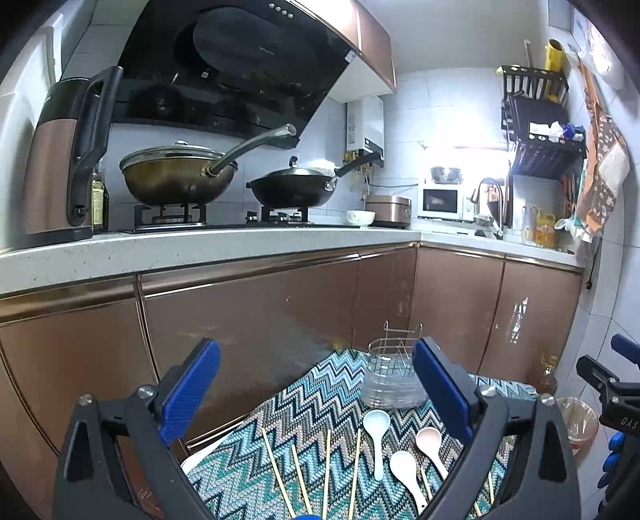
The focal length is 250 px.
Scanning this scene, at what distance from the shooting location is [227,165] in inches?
20.76

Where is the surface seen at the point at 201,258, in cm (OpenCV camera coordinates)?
(-16.8, -1.6, 33.0)

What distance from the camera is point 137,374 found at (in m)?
0.264

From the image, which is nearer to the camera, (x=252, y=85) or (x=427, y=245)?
(x=252, y=85)

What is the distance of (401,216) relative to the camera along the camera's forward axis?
1523 millimetres

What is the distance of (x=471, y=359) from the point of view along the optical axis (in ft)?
3.358

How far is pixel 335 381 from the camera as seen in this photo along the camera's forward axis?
0.538 metres

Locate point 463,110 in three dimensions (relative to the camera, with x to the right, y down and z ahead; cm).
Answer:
(107.3, -116.9, 128.3)

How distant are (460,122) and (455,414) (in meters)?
1.955

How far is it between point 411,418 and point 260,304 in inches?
14.83

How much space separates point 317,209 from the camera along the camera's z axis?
54.88 inches

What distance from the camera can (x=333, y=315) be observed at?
633 mm

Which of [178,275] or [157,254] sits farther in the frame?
[178,275]

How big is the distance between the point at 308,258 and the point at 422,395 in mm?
381

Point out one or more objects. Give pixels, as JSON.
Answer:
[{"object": "kettle", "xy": [60, 160]}, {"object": "bin", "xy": [578, 424]}]

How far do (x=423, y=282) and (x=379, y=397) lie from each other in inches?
34.30

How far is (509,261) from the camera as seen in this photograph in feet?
2.851
